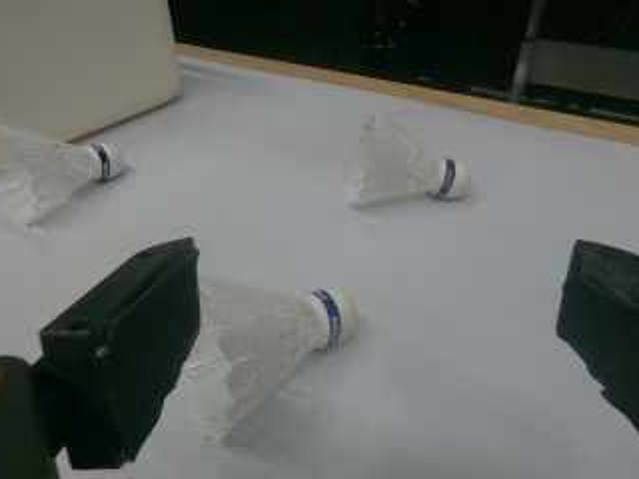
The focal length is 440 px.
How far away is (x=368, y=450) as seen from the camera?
17.3 cm

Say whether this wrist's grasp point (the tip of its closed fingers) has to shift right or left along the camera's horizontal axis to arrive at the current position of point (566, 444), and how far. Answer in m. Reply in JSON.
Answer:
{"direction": "right", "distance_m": 0.086}

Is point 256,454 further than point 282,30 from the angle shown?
No

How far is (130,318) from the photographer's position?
0.07 metres

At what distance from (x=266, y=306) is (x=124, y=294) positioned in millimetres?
102

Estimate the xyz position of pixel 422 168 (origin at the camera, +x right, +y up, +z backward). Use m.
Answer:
(0.067, 0.046, -0.282)

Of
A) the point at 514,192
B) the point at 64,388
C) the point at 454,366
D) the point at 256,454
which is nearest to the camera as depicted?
the point at 64,388

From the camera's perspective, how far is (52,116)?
0.35 m

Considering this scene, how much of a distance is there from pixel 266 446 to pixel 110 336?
0.13 meters

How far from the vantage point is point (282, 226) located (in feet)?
0.94

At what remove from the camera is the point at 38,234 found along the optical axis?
0.29m

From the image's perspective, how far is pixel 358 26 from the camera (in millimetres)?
1530

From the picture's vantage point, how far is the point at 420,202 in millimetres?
302

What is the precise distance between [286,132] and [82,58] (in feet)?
0.57

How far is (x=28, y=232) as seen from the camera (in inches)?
11.37

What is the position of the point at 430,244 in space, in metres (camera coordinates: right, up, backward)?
(0.069, -0.003, -0.268)

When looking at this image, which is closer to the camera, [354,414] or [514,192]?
[354,414]

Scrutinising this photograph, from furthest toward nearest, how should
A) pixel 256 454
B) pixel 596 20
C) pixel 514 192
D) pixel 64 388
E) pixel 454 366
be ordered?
pixel 596 20, pixel 514 192, pixel 454 366, pixel 256 454, pixel 64 388

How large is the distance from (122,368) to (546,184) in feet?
1.06

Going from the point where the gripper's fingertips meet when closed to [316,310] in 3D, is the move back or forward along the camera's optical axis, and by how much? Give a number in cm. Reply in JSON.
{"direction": "forward", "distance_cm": 7.8}

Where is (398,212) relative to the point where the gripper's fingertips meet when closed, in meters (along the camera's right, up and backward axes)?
(0.041, 0.025, -0.183)

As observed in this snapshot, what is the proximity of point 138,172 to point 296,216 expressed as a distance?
5.54 inches

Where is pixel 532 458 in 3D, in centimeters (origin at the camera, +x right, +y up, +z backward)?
(8.4, -8.6, -16.7)

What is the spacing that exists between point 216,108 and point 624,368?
42.8 cm

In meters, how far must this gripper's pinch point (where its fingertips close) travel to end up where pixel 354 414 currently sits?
0.10

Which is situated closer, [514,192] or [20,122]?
[514,192]

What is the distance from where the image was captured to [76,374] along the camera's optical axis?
63 mm
